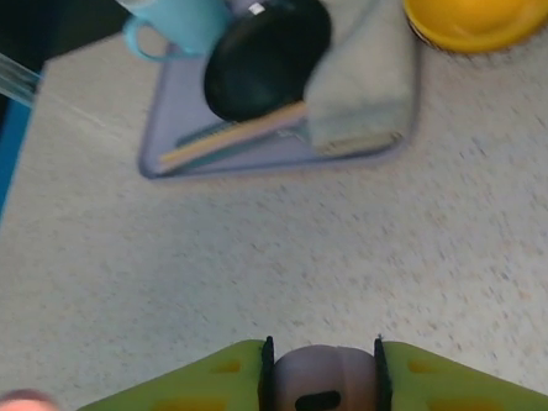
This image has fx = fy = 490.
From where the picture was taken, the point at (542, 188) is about 0.319 m away.
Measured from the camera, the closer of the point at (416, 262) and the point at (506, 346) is the point at (506, 346).
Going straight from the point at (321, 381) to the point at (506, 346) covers 0.272 m.
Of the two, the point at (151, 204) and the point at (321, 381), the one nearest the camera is the point at (321, 381).
